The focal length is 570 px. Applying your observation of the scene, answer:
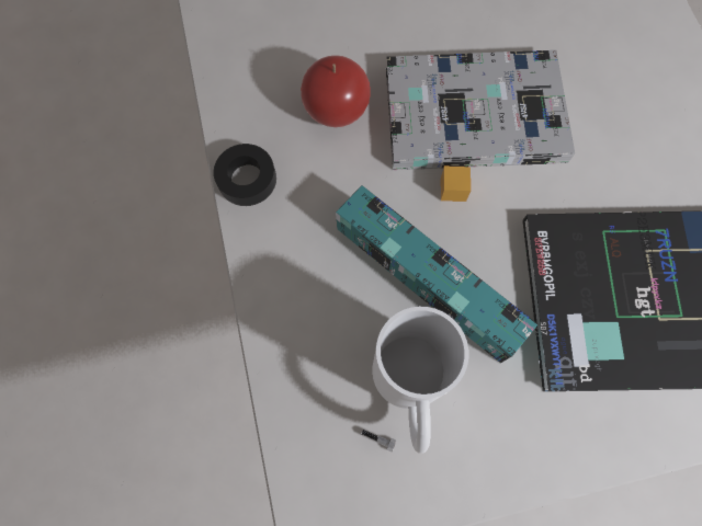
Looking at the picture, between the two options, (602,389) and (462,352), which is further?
(602,389)

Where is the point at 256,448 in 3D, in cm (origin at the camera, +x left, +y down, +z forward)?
(17.9, 35.0, 107.3)

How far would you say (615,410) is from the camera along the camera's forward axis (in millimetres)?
501

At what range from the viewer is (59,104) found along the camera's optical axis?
131.1cm

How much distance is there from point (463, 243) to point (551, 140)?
136mm

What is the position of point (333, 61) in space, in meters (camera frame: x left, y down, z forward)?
(0.016, -0.192, 0.543)

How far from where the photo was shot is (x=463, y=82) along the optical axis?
583 mm

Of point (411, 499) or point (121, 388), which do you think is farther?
point (121, 388)

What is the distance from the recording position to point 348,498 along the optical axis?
0.481m

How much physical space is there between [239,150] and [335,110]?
103 millimetres

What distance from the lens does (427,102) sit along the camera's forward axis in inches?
22.70

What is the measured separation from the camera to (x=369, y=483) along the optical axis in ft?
1.588

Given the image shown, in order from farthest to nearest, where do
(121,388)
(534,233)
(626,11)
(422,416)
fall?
(121,388), (626,11), (534,233), (422,416)

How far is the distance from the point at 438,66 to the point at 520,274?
0.231 m

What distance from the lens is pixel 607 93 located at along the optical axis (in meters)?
0.601

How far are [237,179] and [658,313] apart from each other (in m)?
0.416

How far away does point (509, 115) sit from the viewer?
0.571m

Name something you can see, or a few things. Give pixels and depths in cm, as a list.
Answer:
- book (477,110): 57.3 cm
- box (434,274): 49.6 cm
- cube (455,183): 54.3 cm
- mug (419,364): 51.1 cm
